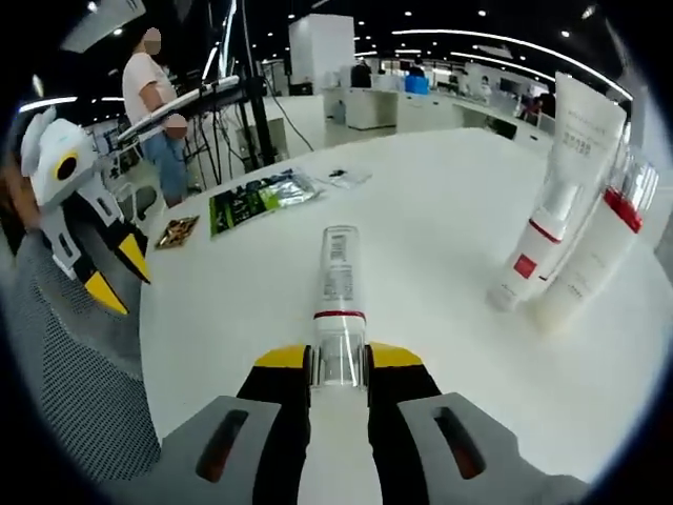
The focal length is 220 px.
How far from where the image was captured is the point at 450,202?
10.47 inches

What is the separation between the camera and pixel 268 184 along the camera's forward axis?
31.8 centimetres

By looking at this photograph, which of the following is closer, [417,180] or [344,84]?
[417,180]

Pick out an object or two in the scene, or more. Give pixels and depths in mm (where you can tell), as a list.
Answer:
- red-banded bottle (602,247)
- white table (421,231): 225 mm
- small pump bottle (531,256)
- tall white tube (580,136)

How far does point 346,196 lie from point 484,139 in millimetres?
638

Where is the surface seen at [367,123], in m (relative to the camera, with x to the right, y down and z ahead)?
(0.477, -2.029, 3.227)

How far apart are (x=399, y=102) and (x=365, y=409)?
10.214ft

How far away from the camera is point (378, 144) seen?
448 millimetres

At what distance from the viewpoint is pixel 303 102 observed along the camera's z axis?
61.97 inches

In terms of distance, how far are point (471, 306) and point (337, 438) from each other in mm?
140

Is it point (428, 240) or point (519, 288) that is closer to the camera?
point (519, 288)

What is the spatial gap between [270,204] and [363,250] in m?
0.142

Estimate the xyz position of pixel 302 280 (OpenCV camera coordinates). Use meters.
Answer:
(-0.030, 0.028, 0.185)

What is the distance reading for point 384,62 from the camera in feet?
12.074

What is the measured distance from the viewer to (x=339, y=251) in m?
0.154

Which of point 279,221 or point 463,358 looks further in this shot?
point 279,221

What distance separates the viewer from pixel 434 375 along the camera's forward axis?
0.119m

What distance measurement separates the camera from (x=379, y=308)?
161 mm
